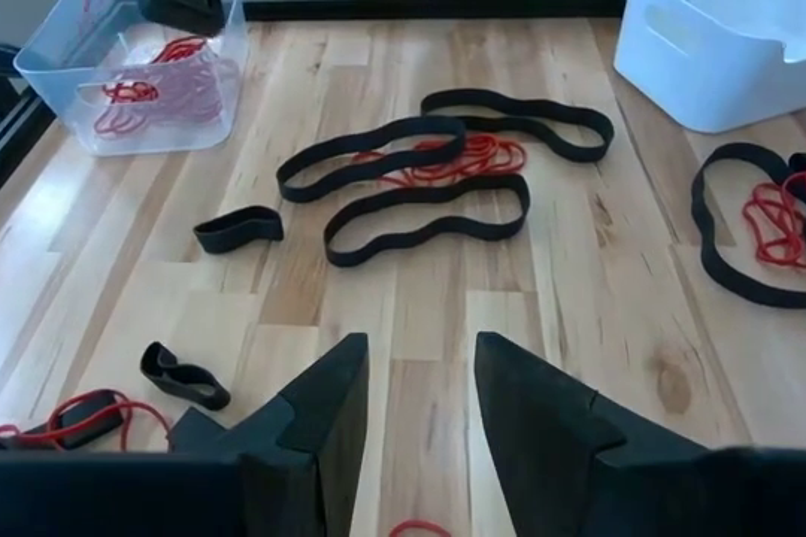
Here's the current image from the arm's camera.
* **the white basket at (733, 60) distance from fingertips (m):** 0.35
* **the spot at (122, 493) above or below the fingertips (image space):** below
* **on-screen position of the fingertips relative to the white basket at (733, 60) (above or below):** below
